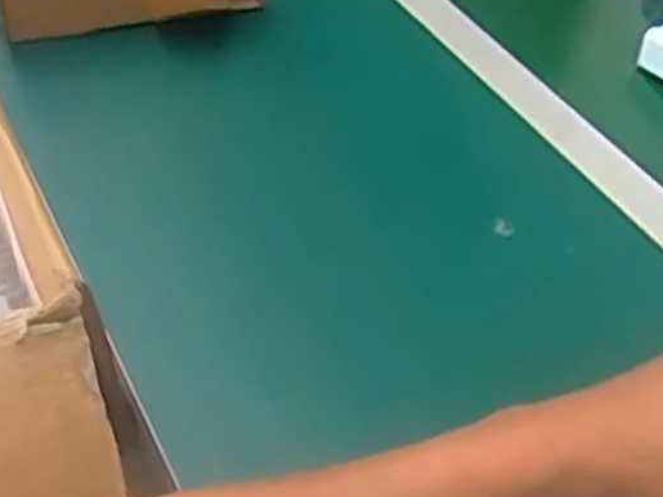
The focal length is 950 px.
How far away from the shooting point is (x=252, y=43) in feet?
2.637

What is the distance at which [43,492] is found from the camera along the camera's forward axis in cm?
43.0

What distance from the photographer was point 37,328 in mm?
415

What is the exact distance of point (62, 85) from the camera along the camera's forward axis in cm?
76.1

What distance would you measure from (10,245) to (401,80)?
0.409 m

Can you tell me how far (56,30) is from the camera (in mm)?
724

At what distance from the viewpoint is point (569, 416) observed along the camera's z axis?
367 mm

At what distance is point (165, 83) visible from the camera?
791 millimetres

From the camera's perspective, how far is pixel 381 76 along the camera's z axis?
85.5 cm

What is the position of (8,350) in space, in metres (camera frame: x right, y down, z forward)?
(-0.145, 0.046, 0.409)

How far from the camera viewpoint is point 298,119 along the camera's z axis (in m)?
0.836

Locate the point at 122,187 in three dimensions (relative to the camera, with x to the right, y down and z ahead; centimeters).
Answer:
(-18.7, -5.5, 82.4)

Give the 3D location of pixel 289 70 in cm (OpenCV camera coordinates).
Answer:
(-3.9, -15.6, 82.5)
